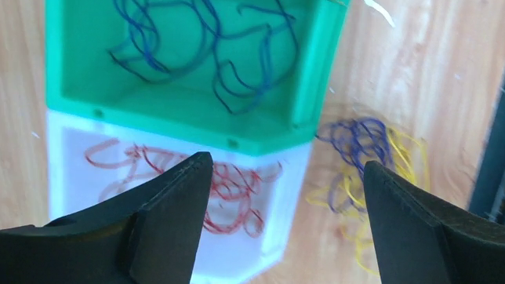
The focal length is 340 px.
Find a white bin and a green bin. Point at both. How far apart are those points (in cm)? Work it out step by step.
White bin: at (59, 165), depth ≈ 23.4 cm
Green bin: at (67, 23), depth ≈ 20.5 cm
Gap in the image plane ≈ 9.3 cm
Depth gap = 23.4 − 20.5 = 2.9 cm
Straight-line distance = √(gap in the image plane² + depth gap²) = √(9.3² + 2.9²) = 9.7 cm
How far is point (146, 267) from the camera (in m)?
0.08
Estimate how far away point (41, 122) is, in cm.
30.9
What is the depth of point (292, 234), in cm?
33.8
